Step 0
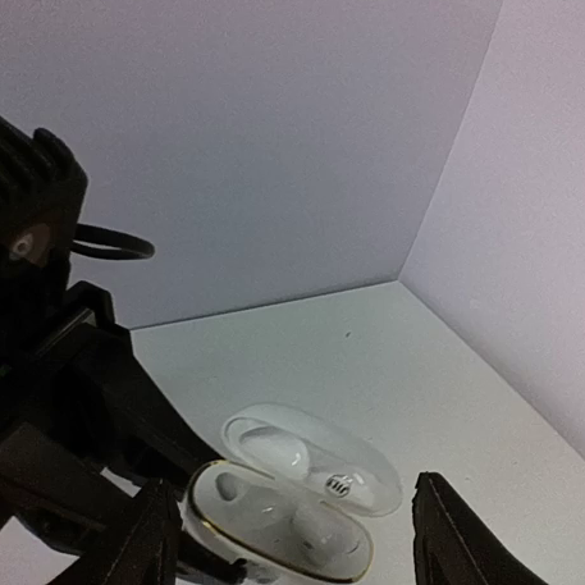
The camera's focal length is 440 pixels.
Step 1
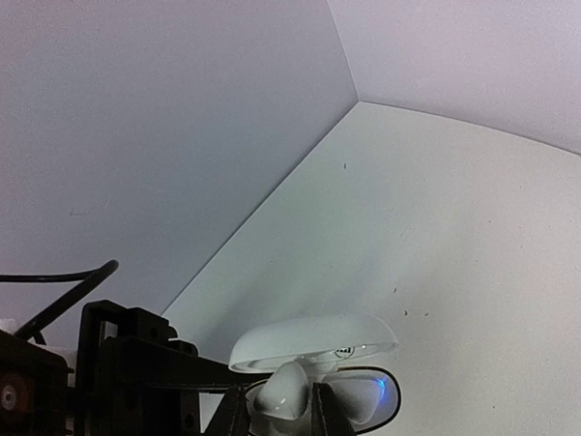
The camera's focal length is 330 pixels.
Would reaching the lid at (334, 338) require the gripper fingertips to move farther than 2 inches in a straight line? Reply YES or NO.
NO
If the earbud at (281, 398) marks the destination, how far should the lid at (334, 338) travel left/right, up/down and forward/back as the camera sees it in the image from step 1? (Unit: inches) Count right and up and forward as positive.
[-0.6, -0.7, 0.0]
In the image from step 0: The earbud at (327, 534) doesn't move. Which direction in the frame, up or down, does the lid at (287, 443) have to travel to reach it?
down
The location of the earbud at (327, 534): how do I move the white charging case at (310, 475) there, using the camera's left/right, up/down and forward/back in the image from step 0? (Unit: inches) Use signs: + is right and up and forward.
[0.2, -0.6, -0.4]
